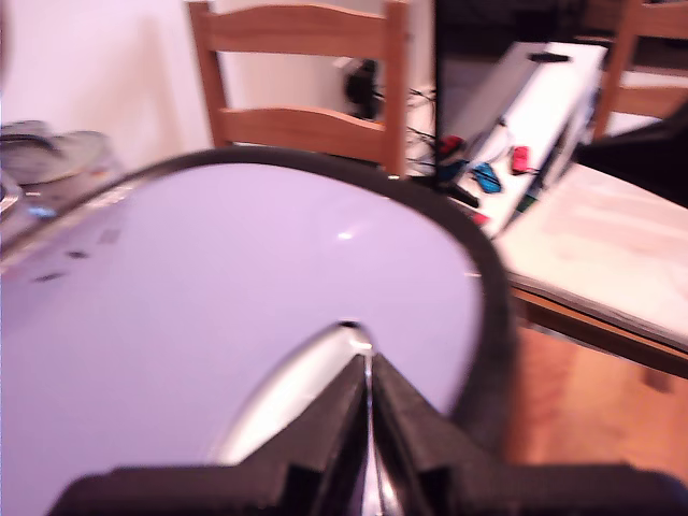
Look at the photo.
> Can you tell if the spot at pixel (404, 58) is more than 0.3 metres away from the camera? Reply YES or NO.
YES
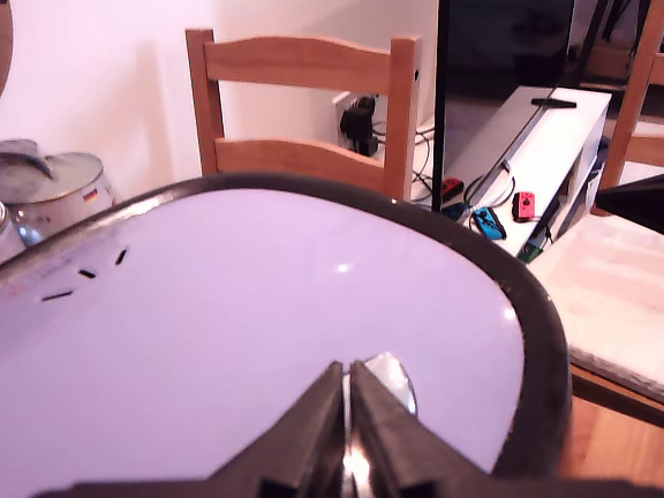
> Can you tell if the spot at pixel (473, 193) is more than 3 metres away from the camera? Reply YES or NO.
NO
